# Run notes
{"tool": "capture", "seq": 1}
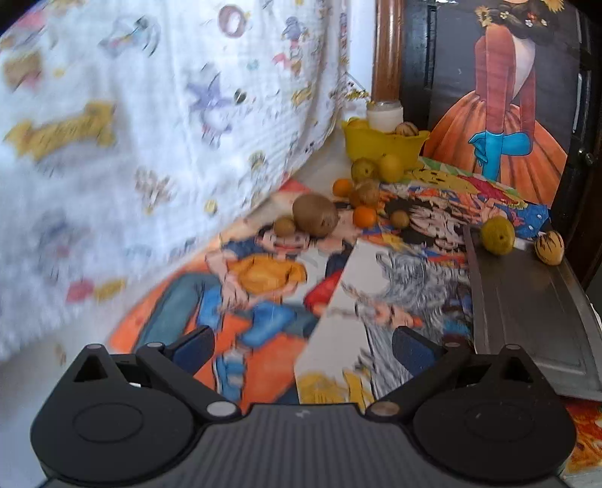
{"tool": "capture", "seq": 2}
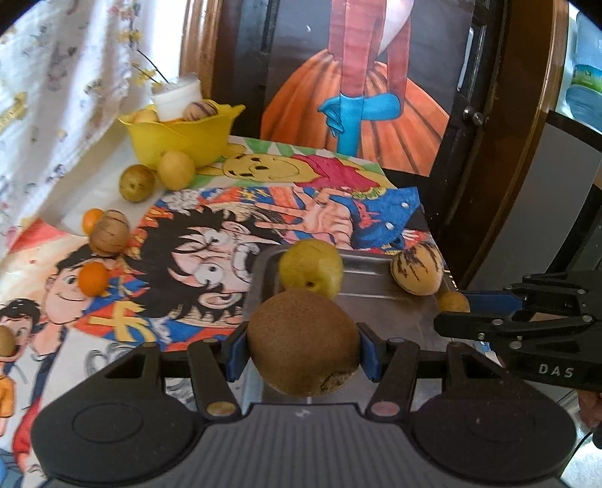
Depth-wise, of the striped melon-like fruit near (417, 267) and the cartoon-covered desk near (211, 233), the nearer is the striped melon-like fruit.
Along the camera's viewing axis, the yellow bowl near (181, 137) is 13.5 inches out.
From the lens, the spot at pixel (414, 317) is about 9.5 inches away.
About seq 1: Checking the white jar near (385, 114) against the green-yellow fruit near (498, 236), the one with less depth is the green-yellow fruit.
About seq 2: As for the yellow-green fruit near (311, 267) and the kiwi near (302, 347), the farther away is the yellow-green fruit.
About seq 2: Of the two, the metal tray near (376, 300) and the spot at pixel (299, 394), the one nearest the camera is the spot at pixel (299, 394).
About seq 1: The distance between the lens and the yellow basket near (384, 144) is 20.0 inches.
